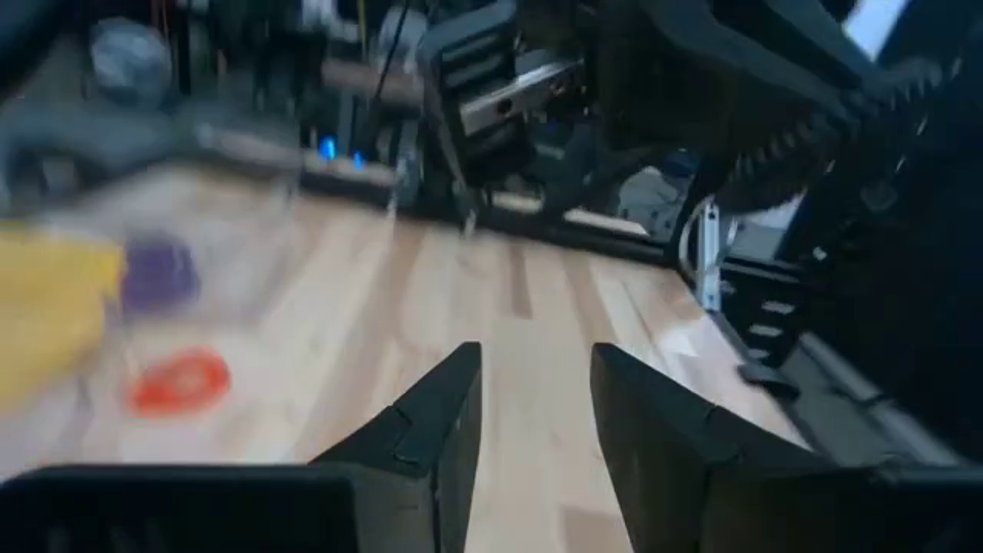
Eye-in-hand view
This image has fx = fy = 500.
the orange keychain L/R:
left
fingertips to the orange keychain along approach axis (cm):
19.2
